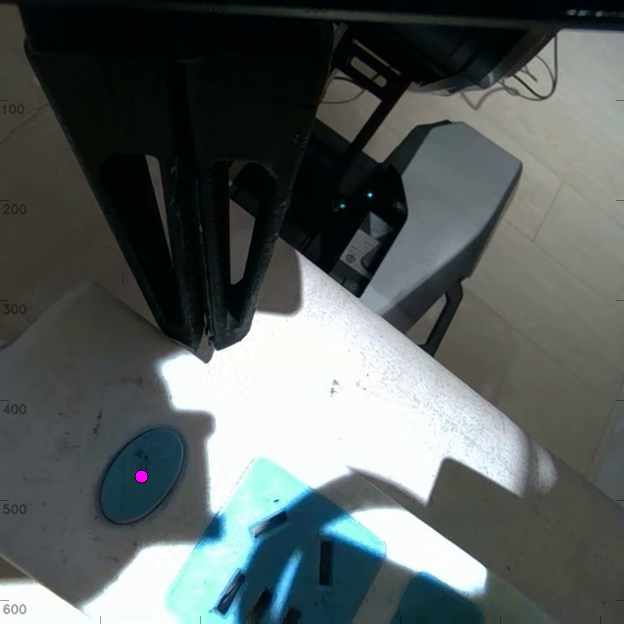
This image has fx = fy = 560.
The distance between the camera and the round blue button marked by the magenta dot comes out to 113 millimeters.
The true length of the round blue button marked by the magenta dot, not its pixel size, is 21 millimeters.
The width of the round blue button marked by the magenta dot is 14 millimeters.
